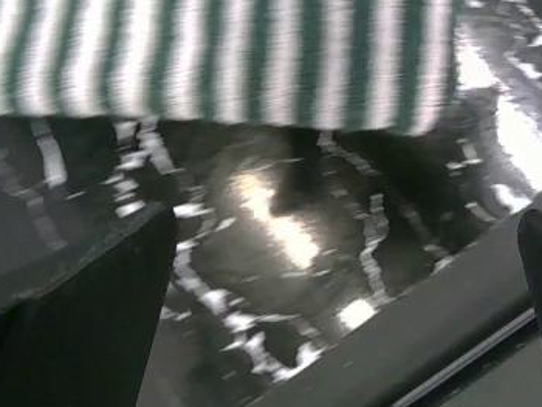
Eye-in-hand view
the spot at pixel x=538, y=393 distance to camera: 226 millimetres
nearer item, the spot at pixel x=75, y=328 vs the spot at pixel x=522, y=23: the spot at pixel x=75, y=328
range to the spot at pixel x=126, y=248: 126 millimetres
the spot at pixel x=400, y=242 distance from viewpoint: 226 millimetres
